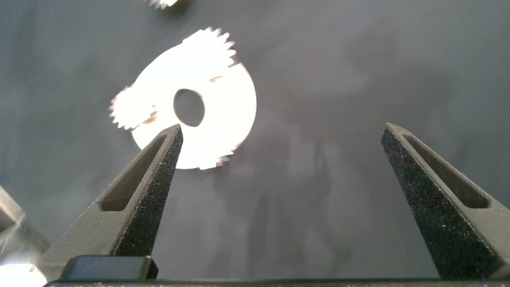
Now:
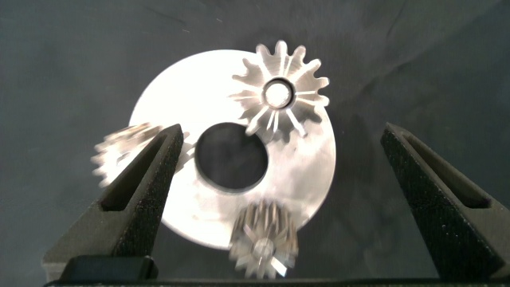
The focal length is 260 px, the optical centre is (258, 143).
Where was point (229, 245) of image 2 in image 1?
[194, 161]
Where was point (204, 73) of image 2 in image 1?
[172, 60]
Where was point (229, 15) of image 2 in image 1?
[184, 32]
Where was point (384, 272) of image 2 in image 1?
[296, 171]
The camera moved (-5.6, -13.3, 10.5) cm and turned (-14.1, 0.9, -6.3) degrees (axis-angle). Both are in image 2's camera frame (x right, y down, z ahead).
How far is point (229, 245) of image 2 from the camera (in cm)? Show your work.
In image 1: (194, 161)
Lens distortion: small
Corrected for the turn = (194, 161) rotated by (14.1, -0.9, 6.3) degrees = (190, 89)
Shift in y = 89 - 245 = -156 px
Pixels from centre = 89 - 143 = -54 px
Depth = (focal length × move down - pixels from centre × move ahead) / shift = (260 × (-13.3) - (-54) × 10.5) / (-156) = (-3458 - (-567)) / (-156) = -2891 / (-156) = 18.5 cm
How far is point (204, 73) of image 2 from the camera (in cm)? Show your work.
In image 1: (172, 60)
Lens distortion: small
Corrected for the turn = (172, 60) rotated by (14.1, -0.9, 6.3) degrees = (171, -30)
Shift in y = -30 - 73 = -103 px
Pixels from centre = -30 - 143 = -173 px
Depth = (focal length × move down - pixels from centre × move ahead) / shift = (260 × (-13.3) - (-173) × 10.5) / (-103) = (-3458 - (-1816.5)) / (-103) = -1641.5 / (-103) = 15.9 cm
